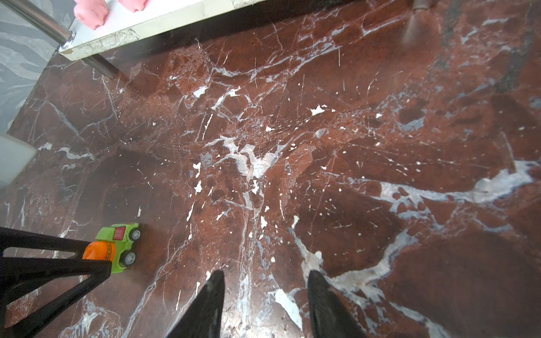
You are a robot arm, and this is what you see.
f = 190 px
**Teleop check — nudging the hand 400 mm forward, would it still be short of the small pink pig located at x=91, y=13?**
no

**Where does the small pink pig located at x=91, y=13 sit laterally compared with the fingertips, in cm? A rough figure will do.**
22 to the left

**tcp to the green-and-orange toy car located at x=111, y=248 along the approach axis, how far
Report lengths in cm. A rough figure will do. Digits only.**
8

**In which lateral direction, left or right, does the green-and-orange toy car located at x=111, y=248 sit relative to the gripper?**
left

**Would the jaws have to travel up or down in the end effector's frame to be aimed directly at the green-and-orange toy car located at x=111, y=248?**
down

